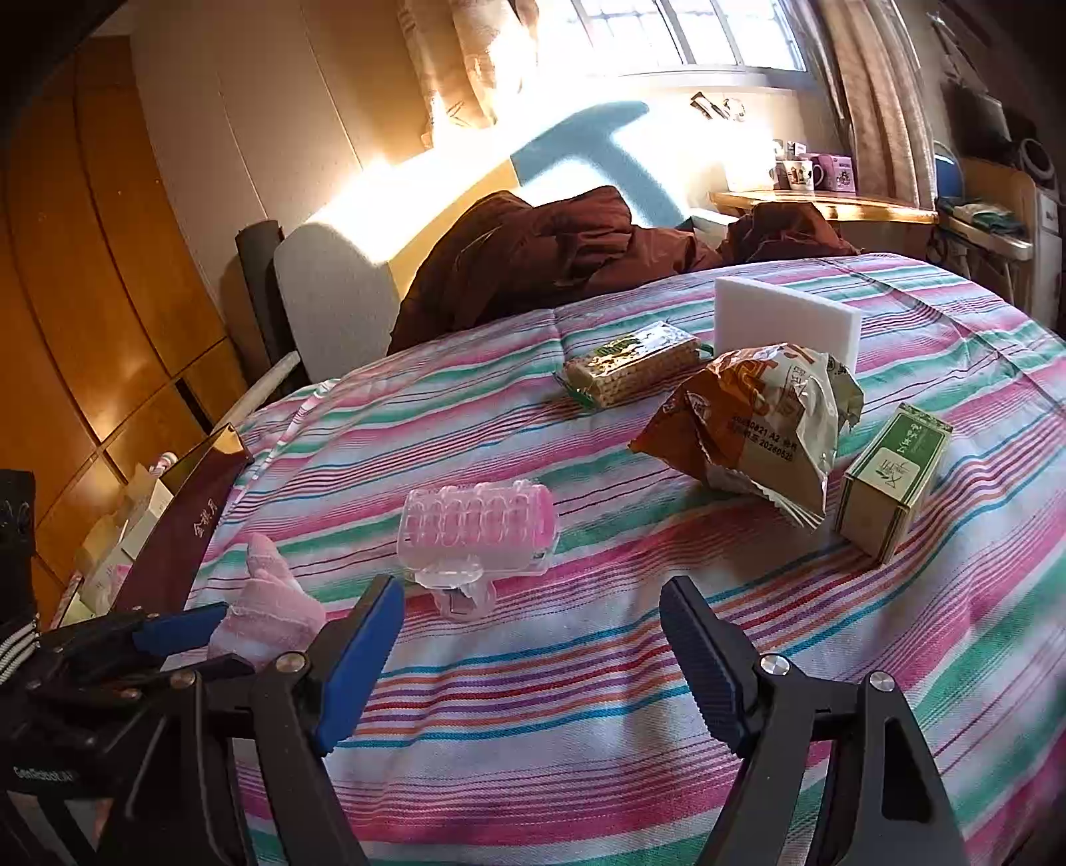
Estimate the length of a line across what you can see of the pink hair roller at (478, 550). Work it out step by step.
True size ≈ 5.2 cm
Opposite edges: (472, 484), (484, 611)
Size in pixels = √((484 - 472)² + (611 - 484)²) = 128 px
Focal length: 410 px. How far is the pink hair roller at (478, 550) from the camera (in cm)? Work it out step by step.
Distance = focal length · true size / size in pixels = 410 · 5.2 / 128 = 16.7 cm
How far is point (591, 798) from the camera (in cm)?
8.6
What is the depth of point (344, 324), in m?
0.96
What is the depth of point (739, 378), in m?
0.14
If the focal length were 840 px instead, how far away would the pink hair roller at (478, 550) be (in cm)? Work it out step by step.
Distance = focal length · true size / size in pixels = 840 · 5.2 / 128 = 34.1 cm
